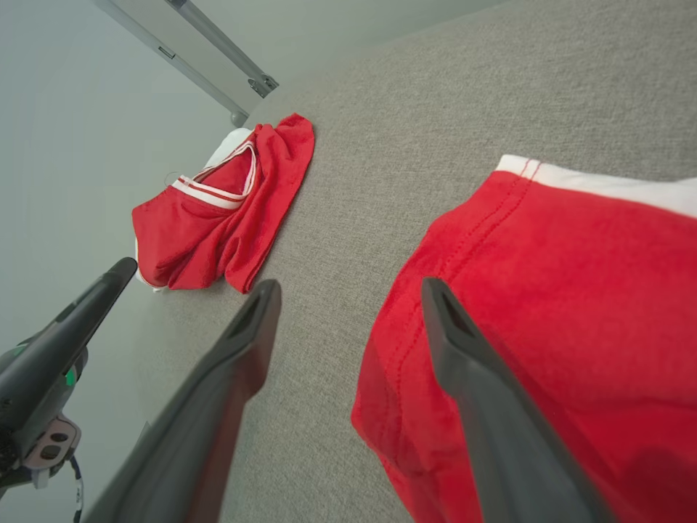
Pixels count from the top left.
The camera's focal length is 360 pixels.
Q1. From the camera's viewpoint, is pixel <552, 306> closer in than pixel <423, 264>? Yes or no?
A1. yes

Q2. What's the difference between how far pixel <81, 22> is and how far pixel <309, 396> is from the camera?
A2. around 16.1 inches

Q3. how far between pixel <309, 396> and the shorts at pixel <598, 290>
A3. around 6.1 inches

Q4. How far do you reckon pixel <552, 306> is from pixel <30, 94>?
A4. around 32.7 inches

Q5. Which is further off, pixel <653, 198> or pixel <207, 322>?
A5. pixel <207, 322>

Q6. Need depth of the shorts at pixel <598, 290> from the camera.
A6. around 5.4 inches

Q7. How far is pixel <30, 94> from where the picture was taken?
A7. around 22.9 inches

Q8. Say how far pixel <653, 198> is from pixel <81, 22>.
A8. around 34.6 inches

